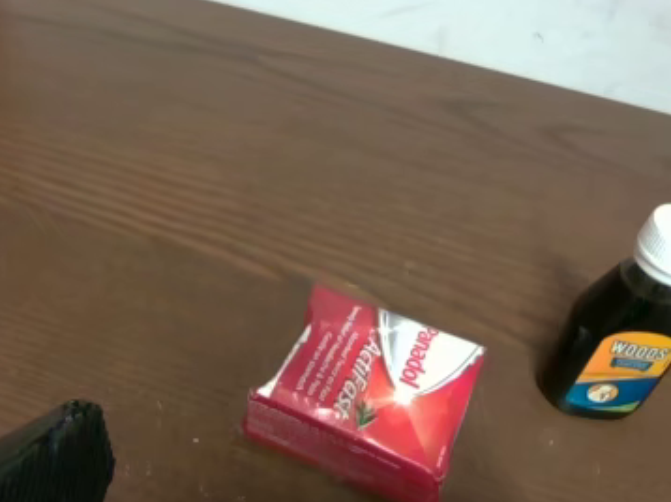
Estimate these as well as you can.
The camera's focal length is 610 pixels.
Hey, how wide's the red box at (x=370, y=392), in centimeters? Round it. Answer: Around 8 cm, I'd say.
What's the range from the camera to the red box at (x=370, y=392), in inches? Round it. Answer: About 10 in.
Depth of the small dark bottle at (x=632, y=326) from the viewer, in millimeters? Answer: The depth is 257 mm.
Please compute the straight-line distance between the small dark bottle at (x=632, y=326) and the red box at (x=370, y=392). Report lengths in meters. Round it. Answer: It comes to 0.11 m.
